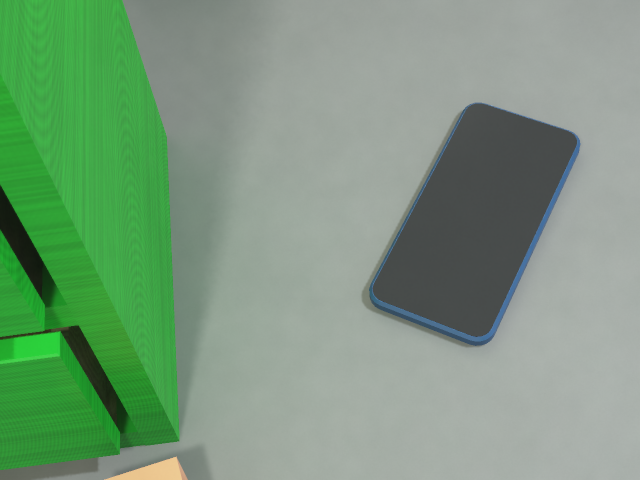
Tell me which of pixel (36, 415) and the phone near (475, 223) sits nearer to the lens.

pixel (36, 415)

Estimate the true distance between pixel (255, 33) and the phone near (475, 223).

20.5 cm

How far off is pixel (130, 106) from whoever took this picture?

59.9 cm

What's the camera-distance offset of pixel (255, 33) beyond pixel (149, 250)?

16.0 cm

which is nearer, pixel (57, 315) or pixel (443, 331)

pixel (57, 315)

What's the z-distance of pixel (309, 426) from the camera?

61.1 cm

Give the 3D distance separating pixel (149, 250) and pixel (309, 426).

12.3 cm

